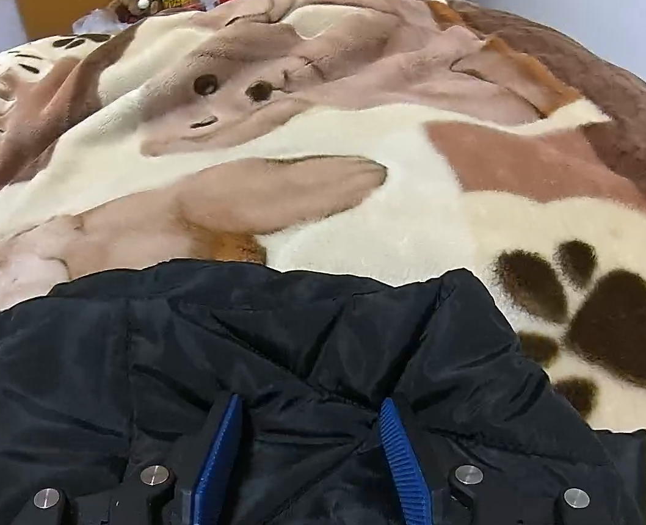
* **real distance pixel column 319, row 79 to pixel column 347, row 438:** 40.9 centimeters
* **real distance pixel column 457, row 197 to pixel column 193, row 173:** 21.3 centimeters
* **real distance pixel column 106, row 320 to pixel column 219, row 288:** 5.1 centimeters
* **pixel column 219, row 288 camera distance:** 14.6 centimeters
